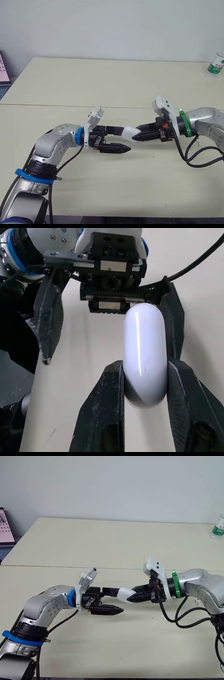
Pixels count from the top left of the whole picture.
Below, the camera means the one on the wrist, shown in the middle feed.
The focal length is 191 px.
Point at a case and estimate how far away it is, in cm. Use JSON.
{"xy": [144, 350], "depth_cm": 8.4}
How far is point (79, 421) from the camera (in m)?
0.063
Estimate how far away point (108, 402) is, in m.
0.065
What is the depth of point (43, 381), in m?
0.277
